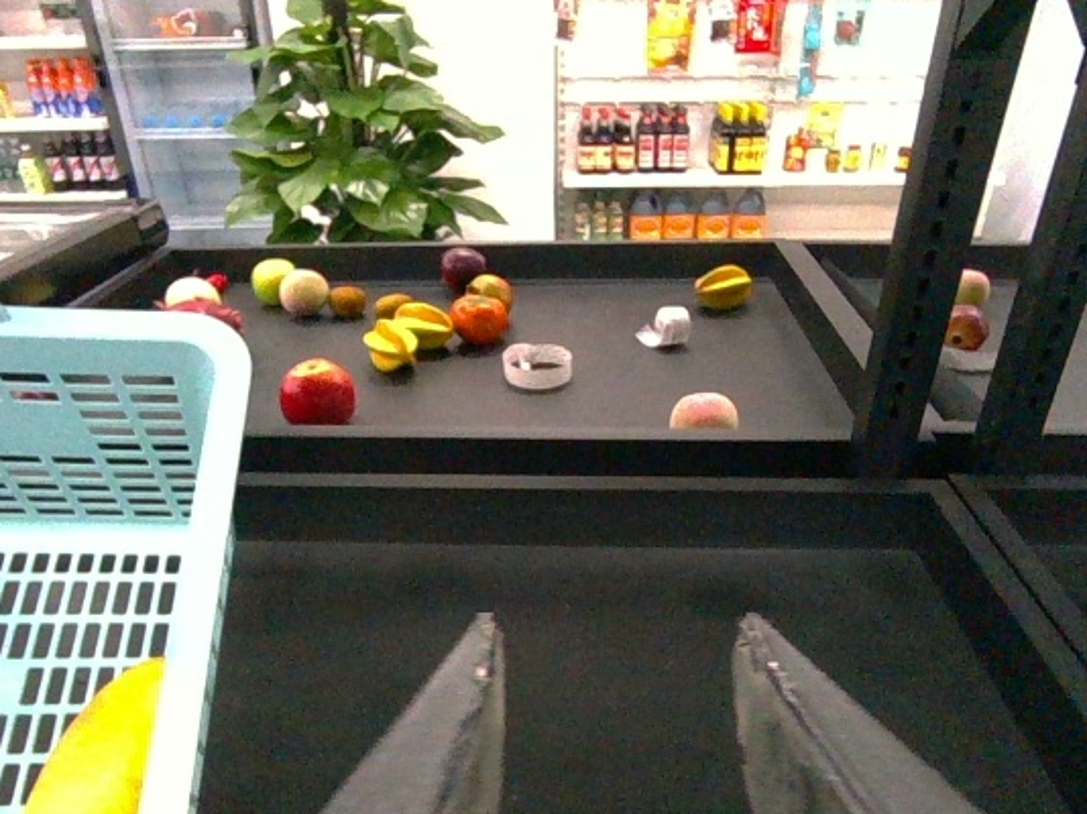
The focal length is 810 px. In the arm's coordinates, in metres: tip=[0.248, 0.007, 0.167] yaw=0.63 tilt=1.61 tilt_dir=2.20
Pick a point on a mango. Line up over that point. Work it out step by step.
Mango: at (84, 778)
Where the gripper would land: below the picture
Error right in the picture: about -0.248 m
Error up in the picture: about 0.208 m
Picture right, in the arm's axes = (cos(yaw), sin(yaw)) = (cos(0.63), sin(0.63)) = (0.808, 0.589)
Picture up, in the arm's axes = (-sin(yaw), cos(yaw)) = (-0.589, 0.808)
Move = error right * picture right + error up * picture up = -0.248 * (0.808, 0.589) + 0.208 * (-0.589, 0.808) = (-0.323, 0.022) m
Goal = tip + move = (0.248, 0.007) + (-0.323, 0.022) = (-0.075, 0.029) m
Distance to move = sqrt((-0.323)^2 + 0.022^2) = 0.324 m
Already lined up (within 0.02 m)? 0.324 >= 0.02, so no
